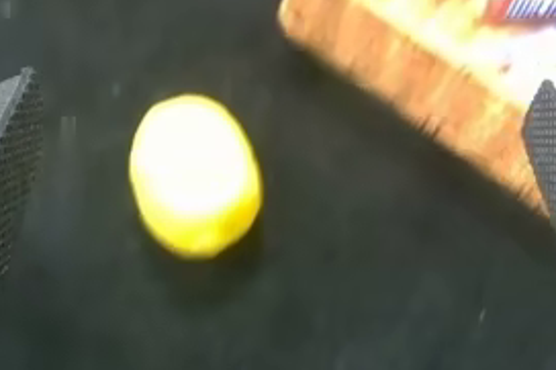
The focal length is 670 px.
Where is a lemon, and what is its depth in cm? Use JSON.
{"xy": [195, 178], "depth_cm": 31.6}
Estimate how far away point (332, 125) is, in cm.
39.3
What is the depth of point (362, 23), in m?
0.37
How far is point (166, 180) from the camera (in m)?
0.32
